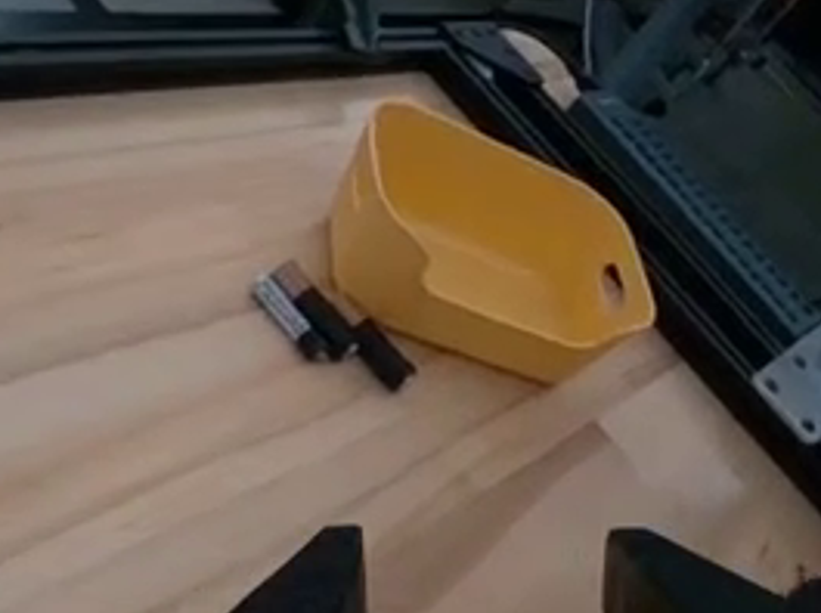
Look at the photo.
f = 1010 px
> Verify: width of the orange bin > 110 millimetres? Answer yes or no.
yes
> The orange bin — depth?
approximately 533 millimetres
